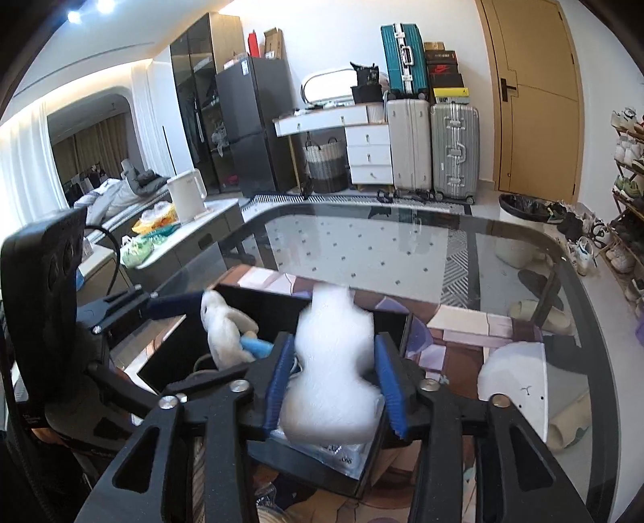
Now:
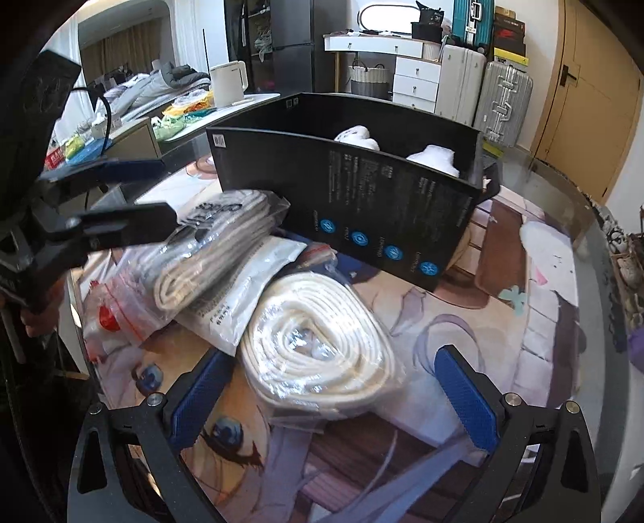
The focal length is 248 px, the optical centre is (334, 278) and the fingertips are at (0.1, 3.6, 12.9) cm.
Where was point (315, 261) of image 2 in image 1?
[258, 492]
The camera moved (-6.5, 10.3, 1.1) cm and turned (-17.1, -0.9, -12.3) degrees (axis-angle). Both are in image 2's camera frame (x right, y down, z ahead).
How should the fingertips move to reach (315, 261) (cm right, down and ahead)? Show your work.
In image 1: (258, 492)
Lens distortion: too large to triangulate
Depth by eye ≈ 14.0 cm
Right of the camera = (x − centre x) × depth ÷ focal length = (315 − 334) × 14.0 ÷ 248 = -1.1 cm
Down from the camera = (y − centre y) × depth ÷ focal length = (261 − 278) × 14.0 ÷ 248 = -1.0 cm
From the fingertips = (right, down, depth) − fingertips = (-1.1, -1.0, 14.0) − (0.1, 3.6, 12.9) = (-1.2, -4.6, 1.1) cm
Between the fingers? no
